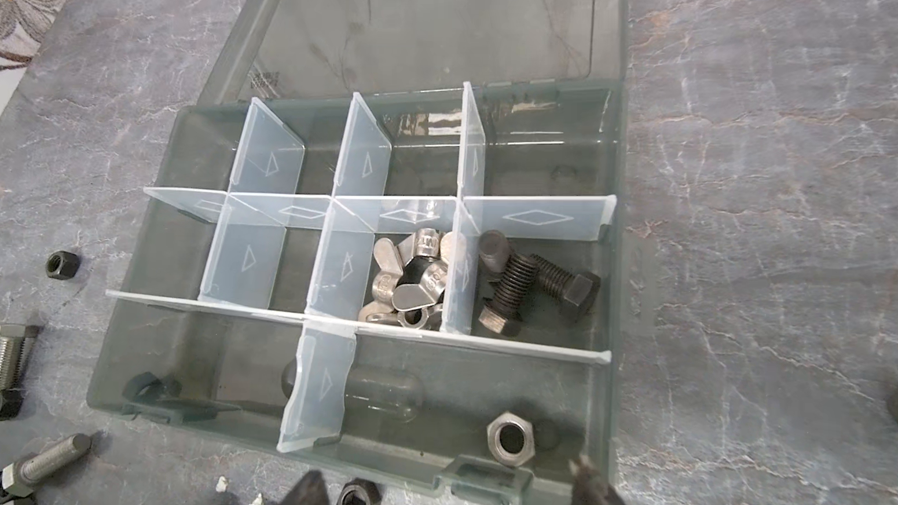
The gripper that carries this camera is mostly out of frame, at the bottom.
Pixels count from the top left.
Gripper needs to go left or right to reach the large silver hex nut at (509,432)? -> right
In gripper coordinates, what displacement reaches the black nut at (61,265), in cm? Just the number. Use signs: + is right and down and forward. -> (-32.3, 5.8, 23.8)
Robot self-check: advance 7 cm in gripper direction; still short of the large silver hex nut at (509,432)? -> yes
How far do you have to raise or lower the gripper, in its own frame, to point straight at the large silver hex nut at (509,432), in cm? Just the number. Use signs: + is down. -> 7.7
